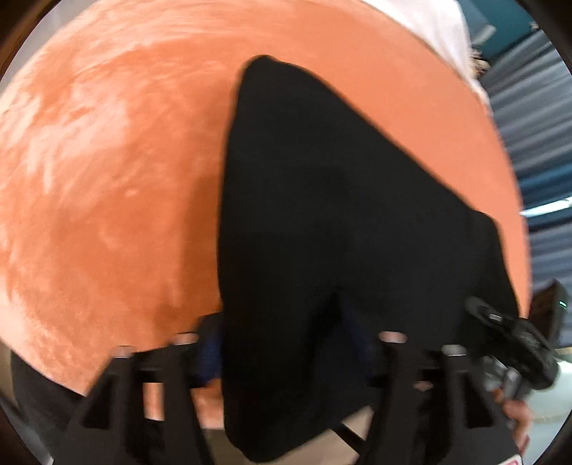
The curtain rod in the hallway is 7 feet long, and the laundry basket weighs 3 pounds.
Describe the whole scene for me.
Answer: A dark piece of folded cloth lies on a soft-looking orange surface. Black gripper fingers show along the bottom edge, and another black gripper-like device reaches in from the right with part of a hand near it. Shiny grey folds are visible in the upper right corner.
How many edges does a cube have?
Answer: Twelve edges
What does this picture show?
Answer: It shows a black cloth item on an orange surface, with black gripper parts at the bottom and right.
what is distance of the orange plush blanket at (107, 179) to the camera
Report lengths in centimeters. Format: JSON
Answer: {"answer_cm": 9.8}
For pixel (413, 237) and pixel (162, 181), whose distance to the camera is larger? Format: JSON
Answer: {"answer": "pixel (413, 237)"}
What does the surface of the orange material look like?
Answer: It has a soft, mottled look with lighter and darker orange patches.
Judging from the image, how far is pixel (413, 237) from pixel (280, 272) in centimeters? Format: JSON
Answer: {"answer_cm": 11.9}
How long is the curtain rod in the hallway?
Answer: The curtain rod is 7 feet long.
